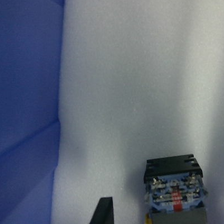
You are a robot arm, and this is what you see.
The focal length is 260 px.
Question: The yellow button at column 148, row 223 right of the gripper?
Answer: No.

